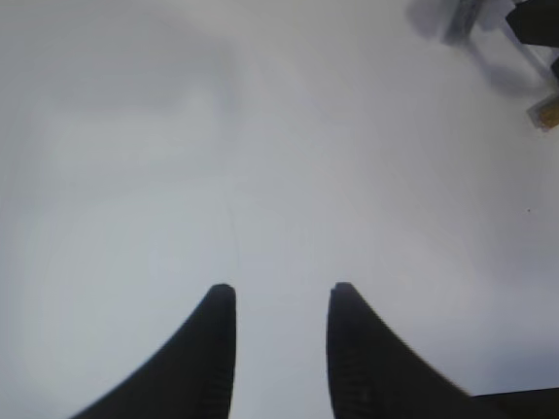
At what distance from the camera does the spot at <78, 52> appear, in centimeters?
32.7 cm.

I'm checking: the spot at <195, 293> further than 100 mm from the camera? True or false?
True.

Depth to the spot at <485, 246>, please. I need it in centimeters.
34.3 cm.

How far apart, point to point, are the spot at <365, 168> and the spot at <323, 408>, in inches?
7.2 in.

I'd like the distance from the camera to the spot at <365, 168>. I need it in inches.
13.2 in.

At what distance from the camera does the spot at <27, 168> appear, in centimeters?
34.2 cm.

